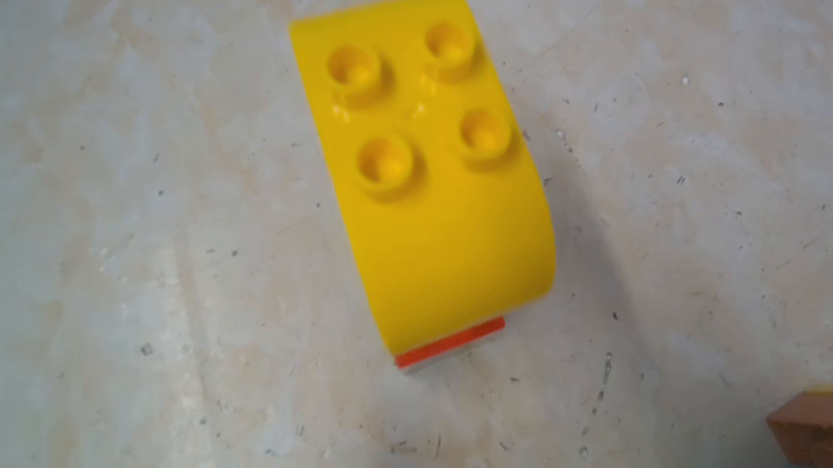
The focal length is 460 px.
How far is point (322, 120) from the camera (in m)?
0.073
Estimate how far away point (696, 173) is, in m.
0.182
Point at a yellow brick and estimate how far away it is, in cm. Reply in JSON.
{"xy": [424, 164], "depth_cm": 7.4}
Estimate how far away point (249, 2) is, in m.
0.187
